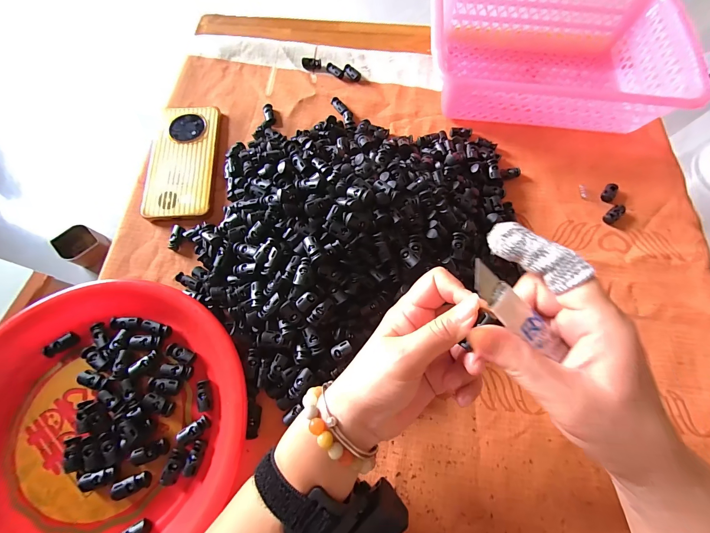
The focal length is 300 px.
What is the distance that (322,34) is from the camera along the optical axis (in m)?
0.464

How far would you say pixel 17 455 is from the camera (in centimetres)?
26.2

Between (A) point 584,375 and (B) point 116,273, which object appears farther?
(B) point 116,273

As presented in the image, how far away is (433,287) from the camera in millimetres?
208

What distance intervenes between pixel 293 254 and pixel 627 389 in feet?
0.801

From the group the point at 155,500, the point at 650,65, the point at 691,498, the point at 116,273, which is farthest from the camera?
the point at 650,65

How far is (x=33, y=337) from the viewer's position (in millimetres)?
282

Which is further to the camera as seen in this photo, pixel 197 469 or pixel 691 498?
pixel 197 469

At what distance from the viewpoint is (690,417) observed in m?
0.292

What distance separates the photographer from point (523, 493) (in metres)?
0.271

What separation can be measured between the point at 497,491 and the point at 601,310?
20.9 centimetres

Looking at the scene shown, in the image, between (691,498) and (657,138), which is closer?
(691,498)

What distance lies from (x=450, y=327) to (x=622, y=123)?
0.401 m

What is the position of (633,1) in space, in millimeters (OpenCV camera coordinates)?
(379, -361, 413)

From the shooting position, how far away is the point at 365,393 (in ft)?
0.620

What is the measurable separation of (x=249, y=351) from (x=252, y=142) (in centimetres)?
25.7

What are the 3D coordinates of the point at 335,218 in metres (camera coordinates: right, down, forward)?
(-0.019, -0.045, 0.285)

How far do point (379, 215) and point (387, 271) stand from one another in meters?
0.053

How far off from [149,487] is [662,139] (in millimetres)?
700

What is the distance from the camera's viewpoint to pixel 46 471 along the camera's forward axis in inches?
10.28

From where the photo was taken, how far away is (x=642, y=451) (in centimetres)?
14.5

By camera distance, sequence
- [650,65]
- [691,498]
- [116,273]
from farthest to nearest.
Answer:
[650,65] → [116,273] → [691,498]

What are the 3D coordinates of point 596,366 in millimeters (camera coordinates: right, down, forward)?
(123, 51, 154)
